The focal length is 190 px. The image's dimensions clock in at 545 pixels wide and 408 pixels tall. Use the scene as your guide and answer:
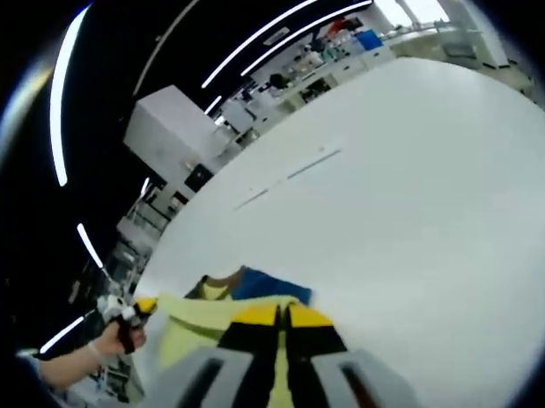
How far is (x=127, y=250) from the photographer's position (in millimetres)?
4172

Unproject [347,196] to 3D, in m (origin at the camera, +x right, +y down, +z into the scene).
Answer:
(0.094, -0.010, 0.219)

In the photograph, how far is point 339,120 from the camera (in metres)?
0.40

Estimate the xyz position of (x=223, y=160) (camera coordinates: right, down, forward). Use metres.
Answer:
(-0.781, -0.698, 2.816)

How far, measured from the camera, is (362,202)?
195mm

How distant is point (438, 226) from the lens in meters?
0.11

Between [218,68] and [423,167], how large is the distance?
5220mm

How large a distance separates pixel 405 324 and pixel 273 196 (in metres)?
0.31

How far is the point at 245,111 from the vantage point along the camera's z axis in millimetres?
2129

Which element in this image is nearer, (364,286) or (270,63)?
(364,286)

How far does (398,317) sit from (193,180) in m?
2.82

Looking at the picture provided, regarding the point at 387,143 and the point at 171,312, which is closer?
the point at 387,143

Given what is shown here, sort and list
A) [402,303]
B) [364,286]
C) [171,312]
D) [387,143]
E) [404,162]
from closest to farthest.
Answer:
1. [402,303]
2. [364,286]
3. [404,162]
4. [387,143]
5. [171,312]

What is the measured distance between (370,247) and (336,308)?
0.06 m

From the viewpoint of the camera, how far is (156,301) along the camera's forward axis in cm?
30.4

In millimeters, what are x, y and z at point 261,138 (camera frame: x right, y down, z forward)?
(-60, -340, 916)

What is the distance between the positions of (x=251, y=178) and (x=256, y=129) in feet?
6.19

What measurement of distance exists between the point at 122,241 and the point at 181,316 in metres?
5.94

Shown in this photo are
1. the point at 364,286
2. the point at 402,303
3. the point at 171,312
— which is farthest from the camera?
the point at 171,312

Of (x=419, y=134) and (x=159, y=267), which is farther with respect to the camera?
(x=159, y=267)

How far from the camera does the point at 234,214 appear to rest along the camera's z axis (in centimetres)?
45.7

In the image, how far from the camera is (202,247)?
1.544 feet

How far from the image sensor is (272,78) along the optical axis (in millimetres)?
4915
